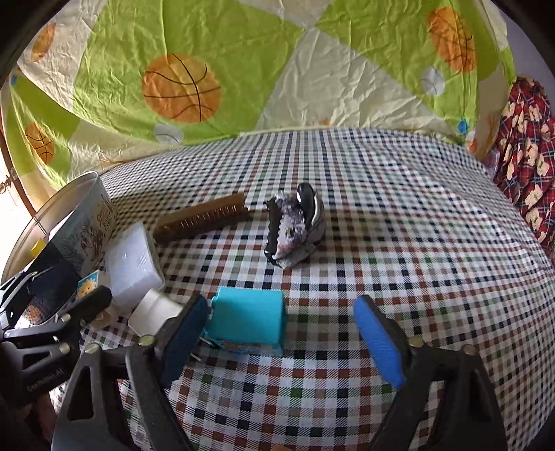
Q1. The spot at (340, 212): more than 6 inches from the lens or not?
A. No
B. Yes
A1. B

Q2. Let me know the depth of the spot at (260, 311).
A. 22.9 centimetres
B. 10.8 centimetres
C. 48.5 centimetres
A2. B

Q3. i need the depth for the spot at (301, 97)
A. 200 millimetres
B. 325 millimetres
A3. B

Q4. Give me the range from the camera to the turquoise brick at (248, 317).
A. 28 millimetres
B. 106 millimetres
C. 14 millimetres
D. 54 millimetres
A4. B

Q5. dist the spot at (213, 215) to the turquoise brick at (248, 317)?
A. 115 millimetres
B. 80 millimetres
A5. A

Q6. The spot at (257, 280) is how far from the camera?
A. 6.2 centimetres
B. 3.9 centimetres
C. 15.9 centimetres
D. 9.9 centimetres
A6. C

